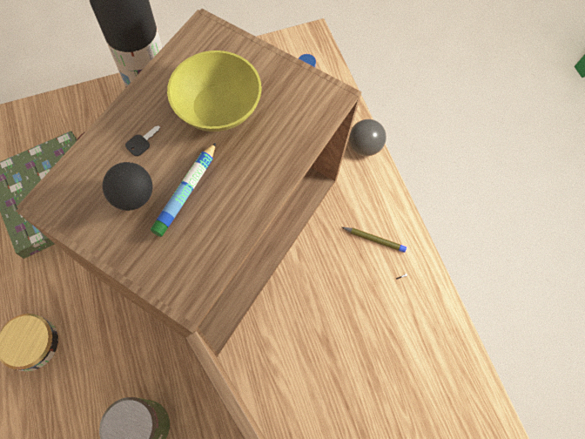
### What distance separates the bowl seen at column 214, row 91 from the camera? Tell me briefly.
0.660 m, roughly.

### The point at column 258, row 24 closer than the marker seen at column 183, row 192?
no

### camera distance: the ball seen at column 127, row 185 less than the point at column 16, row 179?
yes

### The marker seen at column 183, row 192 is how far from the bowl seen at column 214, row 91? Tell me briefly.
Around 0.157 m, point to point.

